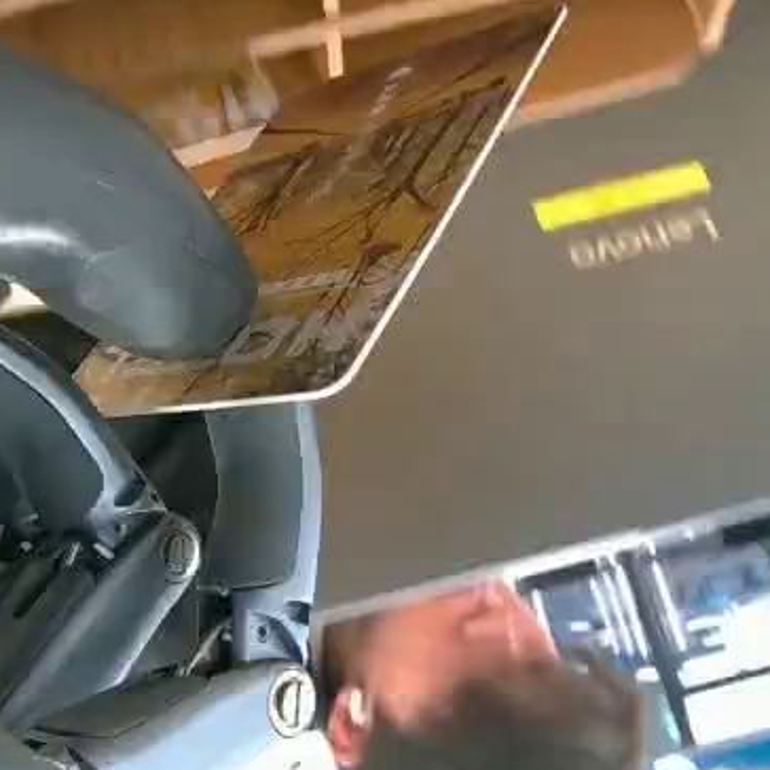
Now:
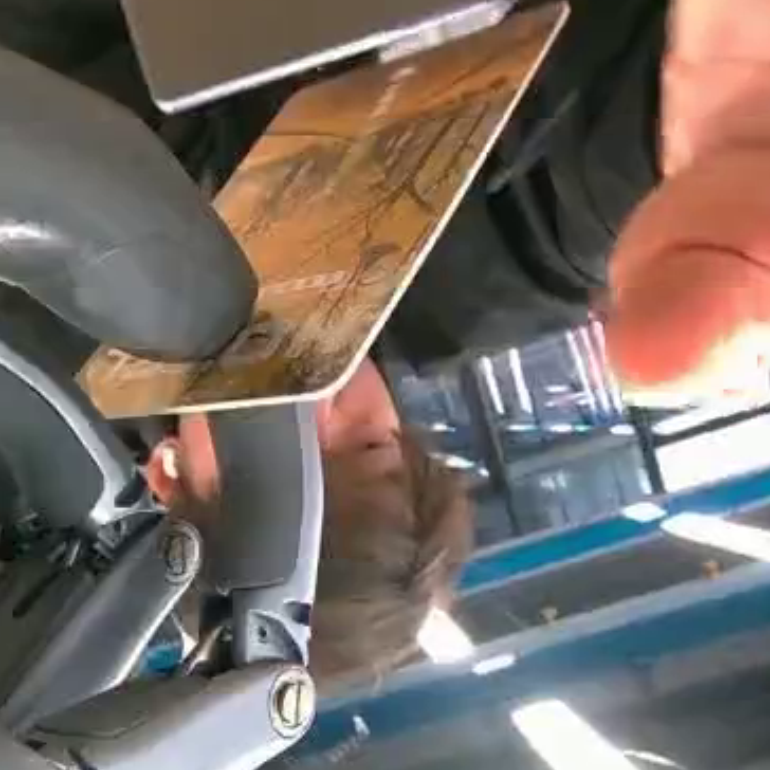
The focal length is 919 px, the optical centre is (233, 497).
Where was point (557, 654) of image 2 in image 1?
out of view
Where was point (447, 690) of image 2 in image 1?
out of view
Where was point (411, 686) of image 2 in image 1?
out of view
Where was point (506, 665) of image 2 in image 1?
out of view
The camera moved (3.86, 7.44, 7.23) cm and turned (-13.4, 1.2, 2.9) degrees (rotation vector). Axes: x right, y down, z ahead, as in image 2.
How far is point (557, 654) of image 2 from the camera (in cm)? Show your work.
In image 1: out of view, so can't triangulate
Depth ≈ 377.8 cm
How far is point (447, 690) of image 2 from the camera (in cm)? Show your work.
In image 1: out of view, so can't triangulate
Depth ≈ 377.4 cm
